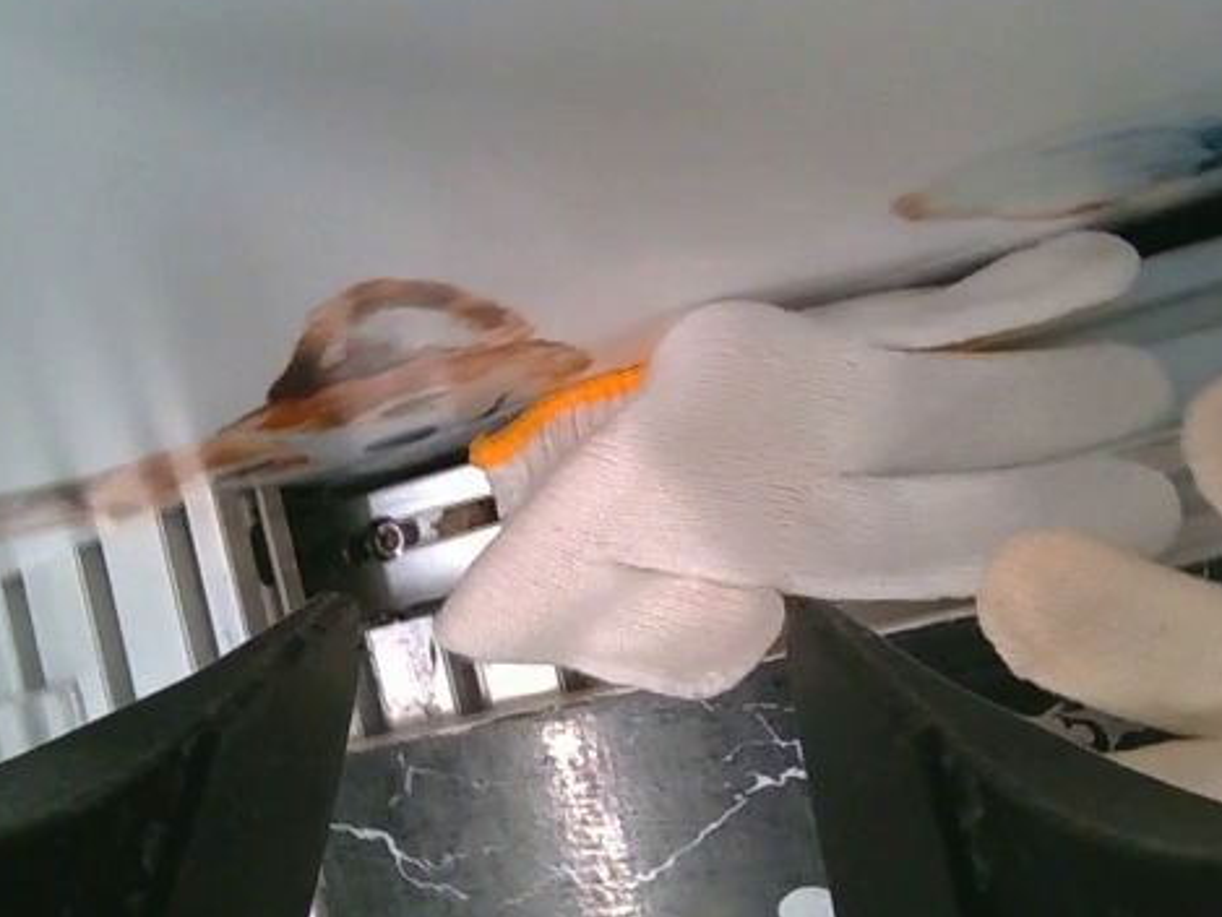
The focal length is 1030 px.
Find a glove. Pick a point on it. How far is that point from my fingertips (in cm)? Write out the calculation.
Where the fingertips would meet: pixel (571, 622), depth ~ 14.9 cm
Glove: pixel (790, 451), depth ~ 21.5 cm
Ahead = object depth - fingertip depth = 21.5 - 14.9 = 6.6 cm
Right of the fingertips ~ 4.6 cm
Down from the fingertips ~ -2.7 cm
Straight-line distance = sqrt(ahead**2 + right**2 + down**2) = sqrt(6.6**2 + 4.6**2 + (-2.7)**2) = 8.5 cm
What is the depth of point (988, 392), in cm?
22.3
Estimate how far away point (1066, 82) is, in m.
0.138
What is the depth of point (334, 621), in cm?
13.9
